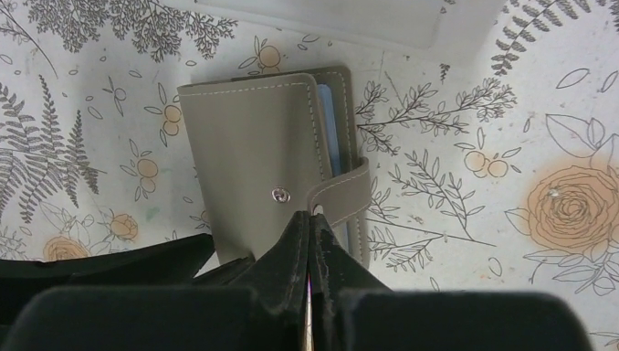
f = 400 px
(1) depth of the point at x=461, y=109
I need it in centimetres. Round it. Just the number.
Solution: 17
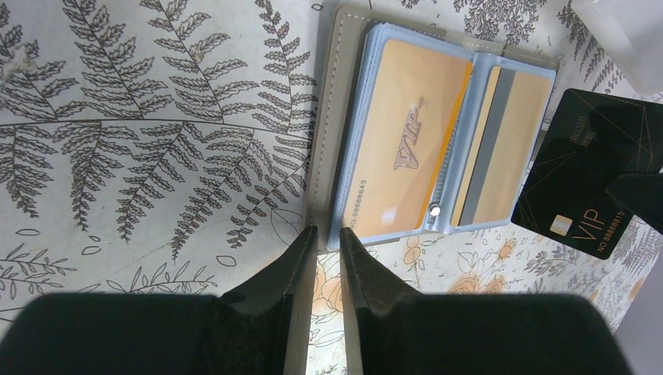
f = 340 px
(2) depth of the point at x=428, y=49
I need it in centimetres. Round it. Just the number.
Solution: 13
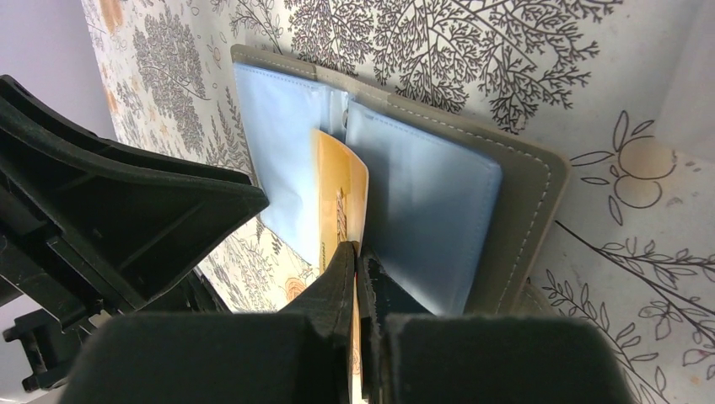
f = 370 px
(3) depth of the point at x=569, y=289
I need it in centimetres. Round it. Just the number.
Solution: 10
